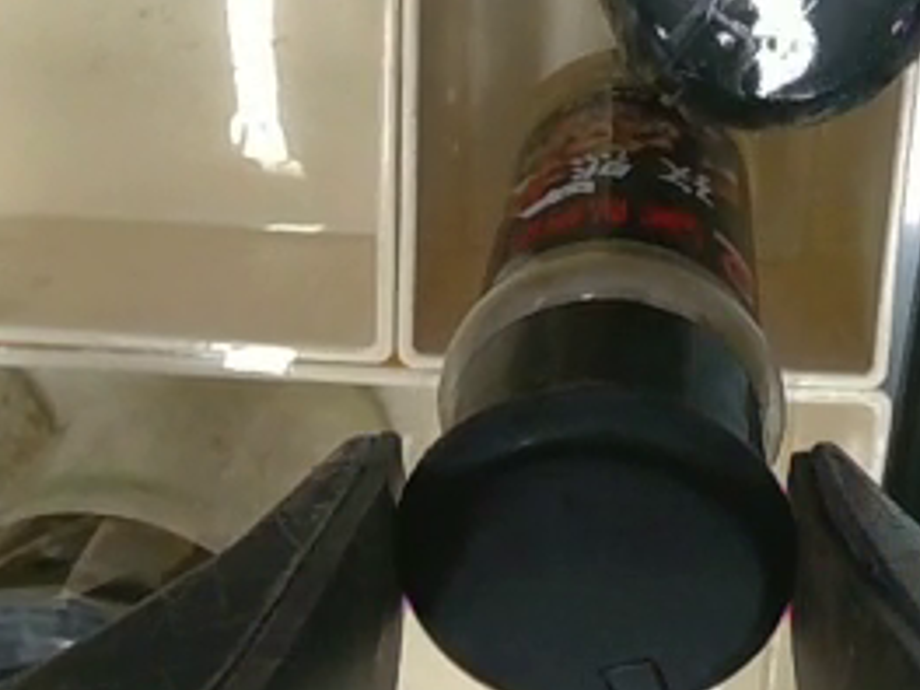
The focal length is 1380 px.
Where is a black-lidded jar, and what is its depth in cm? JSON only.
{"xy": [596, 527], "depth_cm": 13.1}
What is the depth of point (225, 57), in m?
0.262
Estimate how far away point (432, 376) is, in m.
0.210
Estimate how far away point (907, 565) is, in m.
0.107
